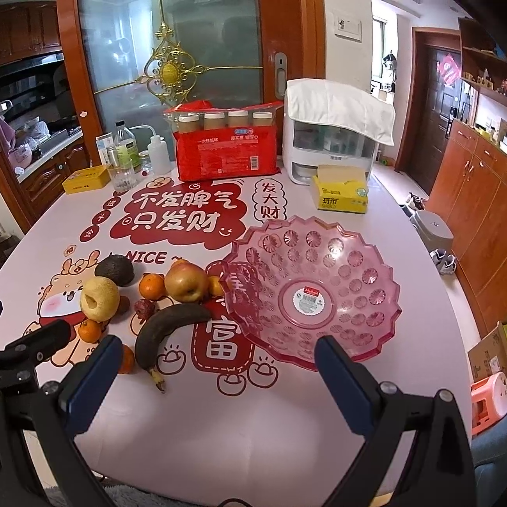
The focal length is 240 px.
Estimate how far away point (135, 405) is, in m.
0.28
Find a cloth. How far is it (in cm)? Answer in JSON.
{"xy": [314, 101], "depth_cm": 42.1}
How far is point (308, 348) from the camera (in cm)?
28.3
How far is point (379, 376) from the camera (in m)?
0.27
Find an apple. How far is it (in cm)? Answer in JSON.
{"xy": [186, 282], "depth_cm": 34.0}
